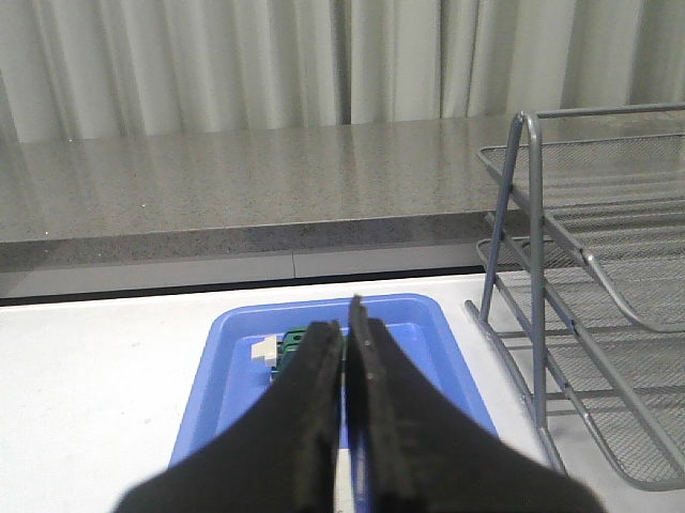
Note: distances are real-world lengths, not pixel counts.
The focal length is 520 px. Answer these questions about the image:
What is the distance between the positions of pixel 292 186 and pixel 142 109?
0.631m

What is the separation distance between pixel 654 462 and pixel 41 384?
0.588 m

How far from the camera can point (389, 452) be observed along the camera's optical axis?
0.221 ft

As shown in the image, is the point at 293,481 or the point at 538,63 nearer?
the point at 293,481

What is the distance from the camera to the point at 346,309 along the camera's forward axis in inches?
24.55

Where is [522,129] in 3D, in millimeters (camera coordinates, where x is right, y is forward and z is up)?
(151, 445, 87)

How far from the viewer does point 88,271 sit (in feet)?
2.366

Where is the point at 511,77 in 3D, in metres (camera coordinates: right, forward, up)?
(0.421, 1.328, 0.391)

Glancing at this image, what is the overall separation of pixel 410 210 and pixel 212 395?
0.361m

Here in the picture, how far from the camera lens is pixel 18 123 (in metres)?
1.239

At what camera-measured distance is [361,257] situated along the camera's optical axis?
73.3 centimetres

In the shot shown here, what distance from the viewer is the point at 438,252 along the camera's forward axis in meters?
0.734

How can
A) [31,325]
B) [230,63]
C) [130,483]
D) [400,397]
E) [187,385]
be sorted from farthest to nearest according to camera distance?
[230,63] → [31,325] → [187,385] → [130,483] → [400,397]

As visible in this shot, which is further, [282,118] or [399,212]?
[282,118]

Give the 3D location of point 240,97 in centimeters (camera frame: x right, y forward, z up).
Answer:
(-25.9, 131.9, 33.9)

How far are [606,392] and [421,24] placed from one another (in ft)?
3.195

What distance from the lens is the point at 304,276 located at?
74.3 cm

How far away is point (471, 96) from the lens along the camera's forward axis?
1.298 metres

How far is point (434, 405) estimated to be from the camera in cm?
7.9

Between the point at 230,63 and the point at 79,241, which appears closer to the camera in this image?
the point at 79,241

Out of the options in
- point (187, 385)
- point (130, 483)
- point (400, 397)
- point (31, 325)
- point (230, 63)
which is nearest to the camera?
point (400, 397)

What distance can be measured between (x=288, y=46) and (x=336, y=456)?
1.265 meters
